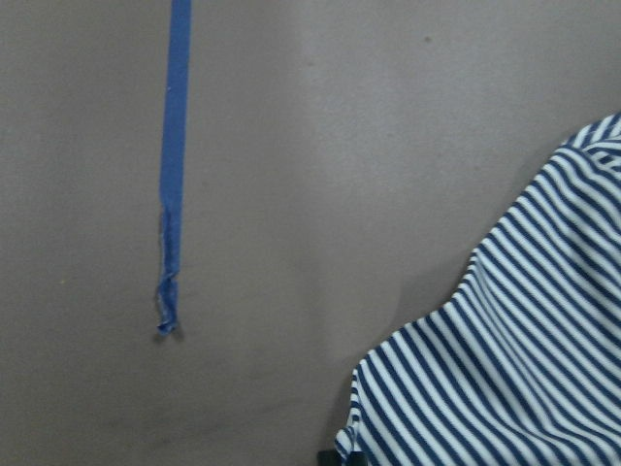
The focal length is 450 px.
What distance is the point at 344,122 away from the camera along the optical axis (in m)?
0.21

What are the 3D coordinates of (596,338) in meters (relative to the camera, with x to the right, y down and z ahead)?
(0.117, 0.042, 0.185)

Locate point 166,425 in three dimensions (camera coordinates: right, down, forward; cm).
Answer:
(-5.4, 7.2, 17.0)

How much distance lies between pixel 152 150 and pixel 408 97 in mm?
122

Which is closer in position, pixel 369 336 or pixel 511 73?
pixel 369 336

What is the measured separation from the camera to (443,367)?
0.17 m

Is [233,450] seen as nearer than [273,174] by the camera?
Yes

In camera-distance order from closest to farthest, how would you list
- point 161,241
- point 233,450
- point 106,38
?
point 233,450, point 161,241, point 106,38

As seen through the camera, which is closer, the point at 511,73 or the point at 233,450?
the point at 233,450

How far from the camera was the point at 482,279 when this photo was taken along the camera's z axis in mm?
190

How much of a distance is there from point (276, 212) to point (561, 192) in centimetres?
12.9

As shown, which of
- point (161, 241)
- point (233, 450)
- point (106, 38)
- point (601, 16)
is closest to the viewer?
point (233, 450)

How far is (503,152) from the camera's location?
213mm

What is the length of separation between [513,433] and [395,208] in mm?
99

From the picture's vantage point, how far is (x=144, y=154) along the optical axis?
20.0cm

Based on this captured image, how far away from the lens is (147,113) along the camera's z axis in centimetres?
20.6

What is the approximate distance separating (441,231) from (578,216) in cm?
6.2

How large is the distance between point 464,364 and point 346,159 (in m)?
0.10

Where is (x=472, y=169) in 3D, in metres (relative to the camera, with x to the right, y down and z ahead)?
(0.075, -0.031, 0.209)

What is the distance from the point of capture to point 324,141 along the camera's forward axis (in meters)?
0.21

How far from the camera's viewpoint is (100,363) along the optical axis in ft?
0.57

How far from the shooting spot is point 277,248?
192mm

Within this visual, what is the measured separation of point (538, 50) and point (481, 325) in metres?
0.15
